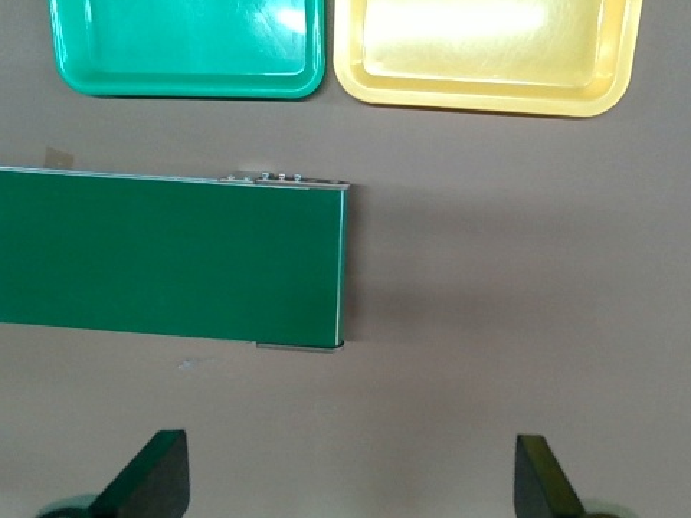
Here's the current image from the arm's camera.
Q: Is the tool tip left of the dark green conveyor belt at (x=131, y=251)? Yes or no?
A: no
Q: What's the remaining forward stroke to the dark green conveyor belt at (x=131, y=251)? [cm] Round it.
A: approx. 35 centimetres
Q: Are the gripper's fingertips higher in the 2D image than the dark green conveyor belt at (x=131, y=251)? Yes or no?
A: no
